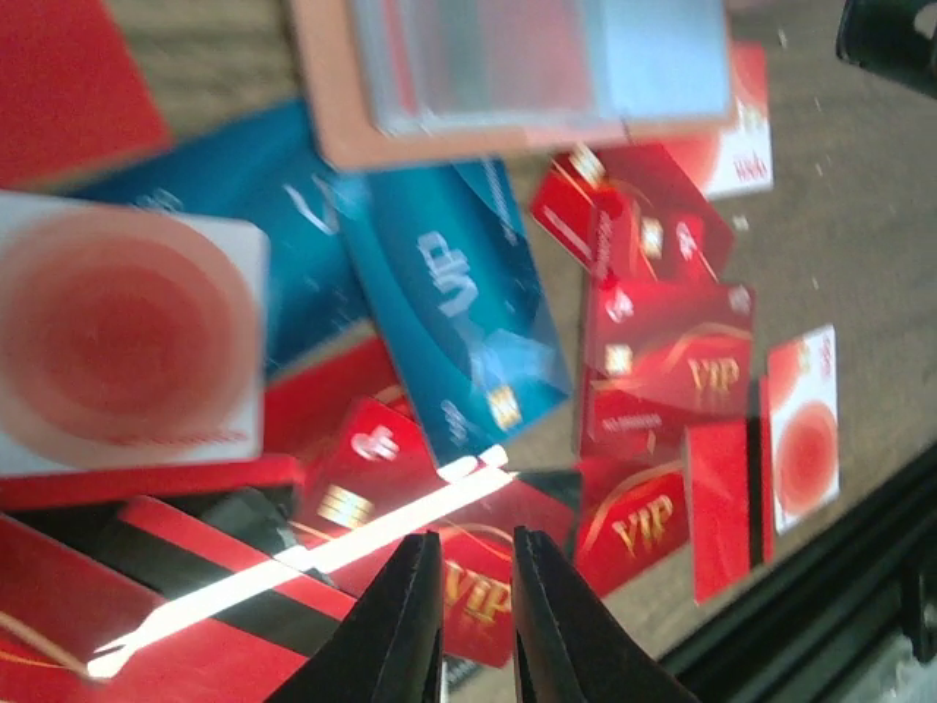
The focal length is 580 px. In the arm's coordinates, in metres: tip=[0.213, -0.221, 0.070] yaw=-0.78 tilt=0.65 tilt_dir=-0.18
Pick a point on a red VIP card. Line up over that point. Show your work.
Red VIP card: at (668, 344)
Going straight down, the gripper lands at: (351, 476)
Gap right in the picture ≈ 0.120 m
Gap up in the picture ≈ 0.028 m
Picture right, in the arm's axes = (cos(yaw), sin(yaw)) = (cos(-0.78), sin(-0.78)) = (0.711, -0.703)
Picture up, in the arm's axes = (-sin(yaw), cos(yaw)) = (0.703, 0.711)
Move = gap right · picture right + gap up · picture up = 0.120 · (0.711, -0.703) + 0.028 · (0.703, 0.711) = (0.105, -0.064) m
New position = tip + move = (0.213, -0.221) + (0.105, -0.064) = (0.318, -0.285) m
Length of the move = √(0.105² + (-0.064)²) = 0.123 m
Lined up to begin with (within 0.02 m)? 0.123 ≥ 0.02, so no
